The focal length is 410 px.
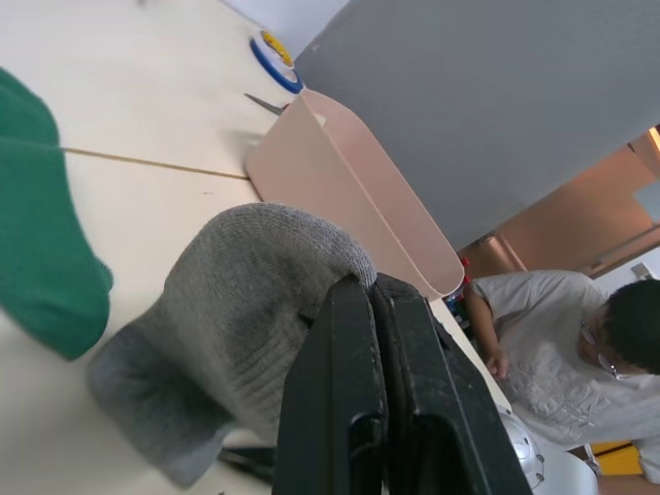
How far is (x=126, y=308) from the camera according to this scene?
0.225 meters

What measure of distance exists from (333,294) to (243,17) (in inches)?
30.79

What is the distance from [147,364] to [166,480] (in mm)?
53

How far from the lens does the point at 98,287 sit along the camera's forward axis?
0.657ft

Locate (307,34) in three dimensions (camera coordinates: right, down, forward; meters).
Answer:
(-0.044, -0.441, 0.835)

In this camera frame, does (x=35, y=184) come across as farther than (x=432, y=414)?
Yes

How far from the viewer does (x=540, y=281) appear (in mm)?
1109

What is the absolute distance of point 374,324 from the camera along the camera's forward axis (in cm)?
7.8

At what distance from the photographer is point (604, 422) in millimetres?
1015

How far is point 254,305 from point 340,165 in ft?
0.814

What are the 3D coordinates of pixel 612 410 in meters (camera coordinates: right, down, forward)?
(0.702, 0.403, 0.997)

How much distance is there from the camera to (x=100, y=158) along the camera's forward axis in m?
0.275

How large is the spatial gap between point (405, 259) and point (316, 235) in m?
0.237

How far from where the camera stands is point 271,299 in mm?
109

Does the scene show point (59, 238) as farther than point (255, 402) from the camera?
Yes

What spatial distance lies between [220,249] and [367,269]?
4.2 cm

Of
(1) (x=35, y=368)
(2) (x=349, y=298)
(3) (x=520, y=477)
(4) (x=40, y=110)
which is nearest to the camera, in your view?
(3) (x=520, y=477)

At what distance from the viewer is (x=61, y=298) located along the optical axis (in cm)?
18.8

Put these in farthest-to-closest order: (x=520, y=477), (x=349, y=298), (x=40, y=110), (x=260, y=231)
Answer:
(x=40, y=110) → (x=260, y=231) → (x=349, y=298) → (x=520, y=477)

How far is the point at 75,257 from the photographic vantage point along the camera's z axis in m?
0.200

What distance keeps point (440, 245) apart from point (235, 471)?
1.059ft

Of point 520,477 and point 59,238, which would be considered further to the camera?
point 59,238

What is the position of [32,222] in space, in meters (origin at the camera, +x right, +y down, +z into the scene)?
(-0.143, -0.013, 0.195)
